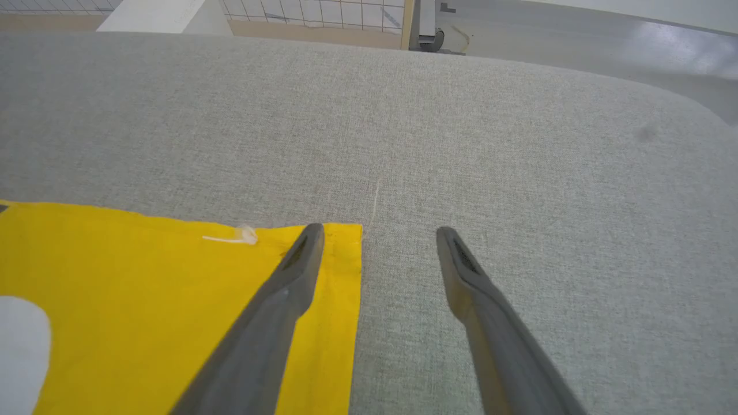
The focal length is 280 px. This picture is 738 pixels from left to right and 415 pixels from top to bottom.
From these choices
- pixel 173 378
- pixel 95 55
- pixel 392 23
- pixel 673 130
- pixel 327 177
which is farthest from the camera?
pixel 392 23

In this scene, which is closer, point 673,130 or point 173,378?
point 173,378

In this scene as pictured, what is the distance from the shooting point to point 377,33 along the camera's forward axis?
2.328ft

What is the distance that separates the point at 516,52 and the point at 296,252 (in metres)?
0.912

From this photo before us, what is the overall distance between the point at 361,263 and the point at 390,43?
0.739m

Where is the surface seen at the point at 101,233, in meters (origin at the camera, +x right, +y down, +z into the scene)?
(-0.147, 0.015, 0.150)

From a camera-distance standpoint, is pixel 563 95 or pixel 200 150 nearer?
pixel 200 150

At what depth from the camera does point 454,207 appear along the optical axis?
0.163 m

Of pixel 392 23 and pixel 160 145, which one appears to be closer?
pixel 160 145

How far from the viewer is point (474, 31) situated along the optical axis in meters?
0.799

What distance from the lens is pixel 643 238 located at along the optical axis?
0.158 meters

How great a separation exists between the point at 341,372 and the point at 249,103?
0.181 metres

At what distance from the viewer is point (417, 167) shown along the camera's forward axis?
0.176m

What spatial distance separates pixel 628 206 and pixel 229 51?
0.313 m

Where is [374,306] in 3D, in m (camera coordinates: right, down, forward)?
(0.002, 0.049, 0.138)

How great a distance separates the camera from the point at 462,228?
0.157 m

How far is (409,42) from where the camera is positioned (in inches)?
28.82

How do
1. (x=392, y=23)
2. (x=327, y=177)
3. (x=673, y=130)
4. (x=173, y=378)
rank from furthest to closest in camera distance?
(x=392, y=23), (x=673, y=130), (x=327, y=177), (x=173, y=378)

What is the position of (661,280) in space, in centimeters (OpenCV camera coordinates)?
(15.9, 4.1, 14.8)

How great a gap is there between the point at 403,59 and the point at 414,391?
0.770 feet

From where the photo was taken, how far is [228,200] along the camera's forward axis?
162 millimetres

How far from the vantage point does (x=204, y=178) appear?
0.553ft
